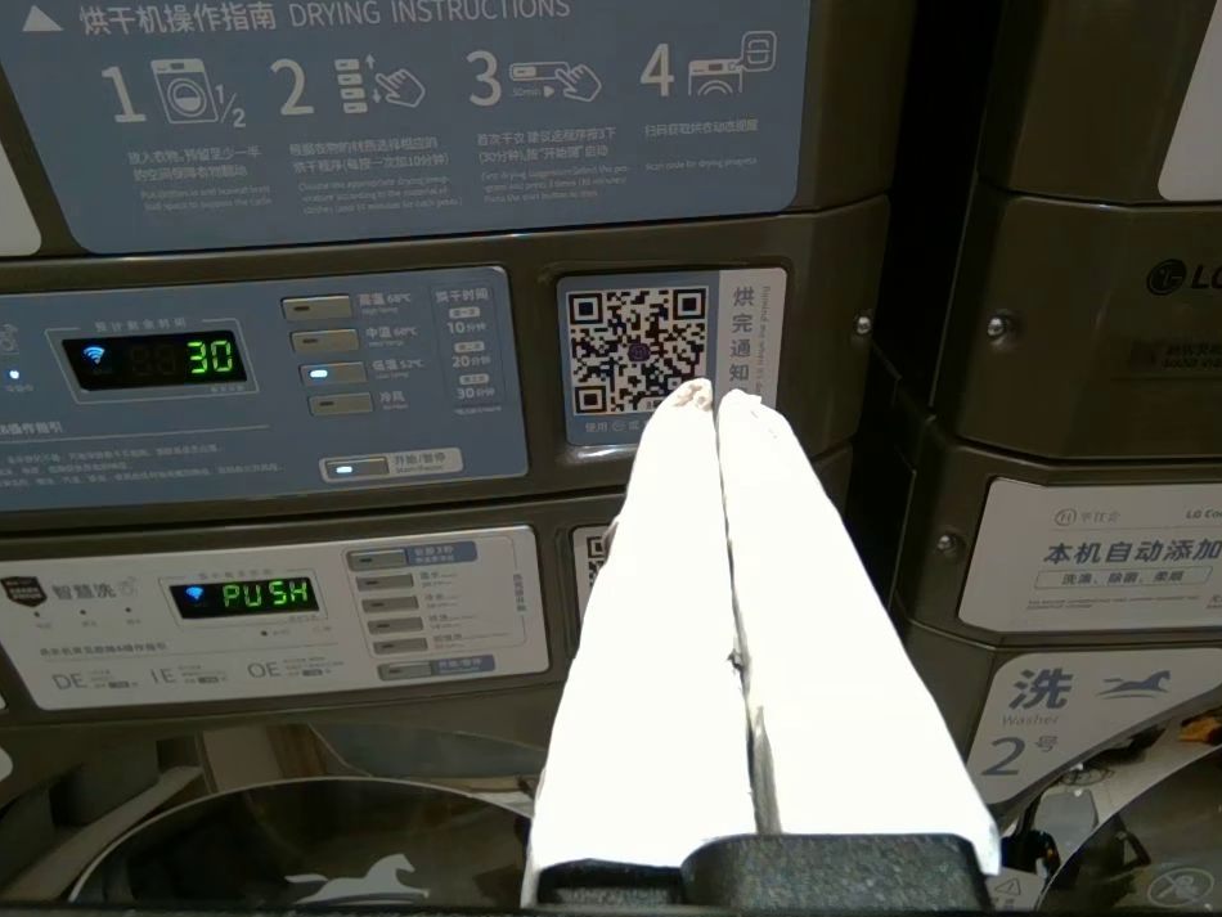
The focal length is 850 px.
| the QR sticker at pixel (639, 342) distance to camera (centimeters) | 38 |
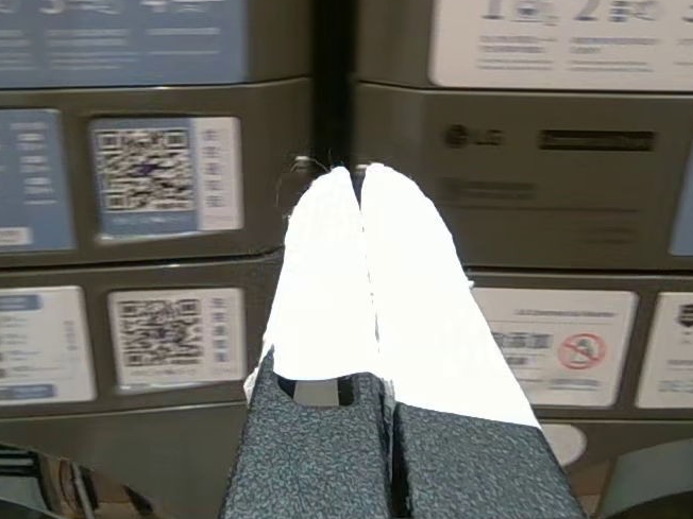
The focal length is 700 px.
| the QR label at pixel (178, 325) distance to camera (centimeters) | 54 |
